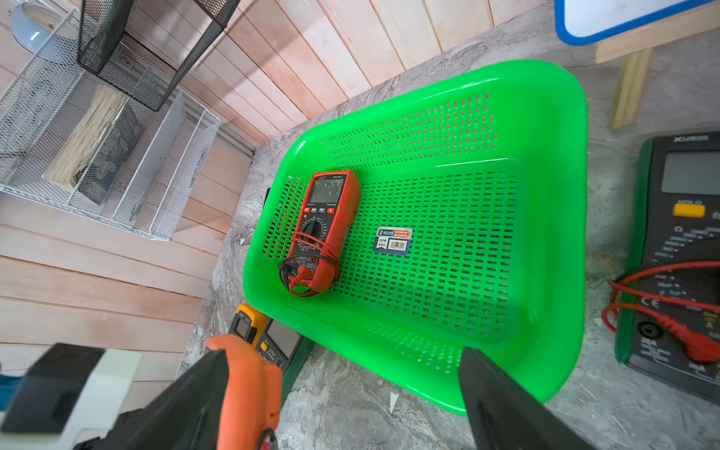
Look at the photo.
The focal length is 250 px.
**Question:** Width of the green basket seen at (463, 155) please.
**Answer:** 37.2 centimetres

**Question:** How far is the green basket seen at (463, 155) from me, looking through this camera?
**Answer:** 31.1 centimetres

